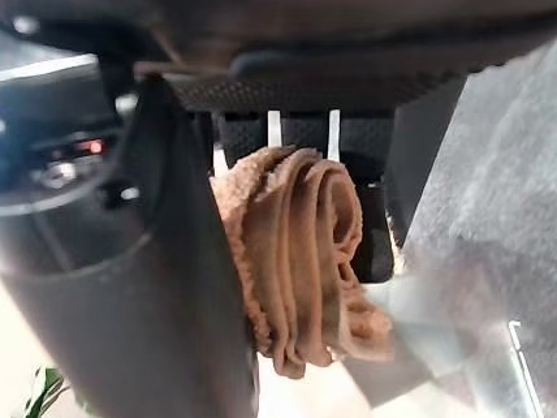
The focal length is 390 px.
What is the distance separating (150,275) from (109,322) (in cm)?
1.1

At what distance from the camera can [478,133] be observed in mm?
672

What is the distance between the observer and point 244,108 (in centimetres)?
8.6

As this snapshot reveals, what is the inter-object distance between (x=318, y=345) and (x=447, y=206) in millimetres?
689

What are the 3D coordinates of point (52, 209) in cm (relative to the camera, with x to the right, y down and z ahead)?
(-2.9, 0.0, 5.0)

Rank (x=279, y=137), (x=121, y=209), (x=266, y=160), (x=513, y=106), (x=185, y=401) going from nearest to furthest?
1. (x=121, y=209)
2. (x=185, y=401)
3. (x=266, y=160)
4. (x=279, y=137)
5. (x=513, y=106)

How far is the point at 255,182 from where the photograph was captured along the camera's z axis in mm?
105

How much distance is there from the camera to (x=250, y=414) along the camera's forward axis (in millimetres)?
95

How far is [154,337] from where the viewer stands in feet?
0.22

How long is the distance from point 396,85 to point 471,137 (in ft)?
2.25

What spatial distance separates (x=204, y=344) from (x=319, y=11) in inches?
2.32

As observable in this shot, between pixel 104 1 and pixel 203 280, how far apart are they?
4.4cm

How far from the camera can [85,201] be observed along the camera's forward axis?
2.01 inches

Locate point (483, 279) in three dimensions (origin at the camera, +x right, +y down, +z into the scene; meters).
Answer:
(0.340, 0.117, 0.663)

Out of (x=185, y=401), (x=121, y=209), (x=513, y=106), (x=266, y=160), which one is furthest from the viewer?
(x=513, y=106)

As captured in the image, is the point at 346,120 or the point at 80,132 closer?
the point at 80,132

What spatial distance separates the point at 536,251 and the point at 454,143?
0.736 ft

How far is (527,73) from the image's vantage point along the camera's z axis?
599 mm

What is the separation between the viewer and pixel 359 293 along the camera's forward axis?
11.1 cm

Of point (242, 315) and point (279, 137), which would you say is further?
point (279, 137)

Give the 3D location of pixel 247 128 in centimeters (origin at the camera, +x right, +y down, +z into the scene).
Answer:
(-1.1, -2.8, 13.8)

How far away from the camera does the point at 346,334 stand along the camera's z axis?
104 millimetres

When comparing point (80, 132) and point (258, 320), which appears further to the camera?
point (258, 320)
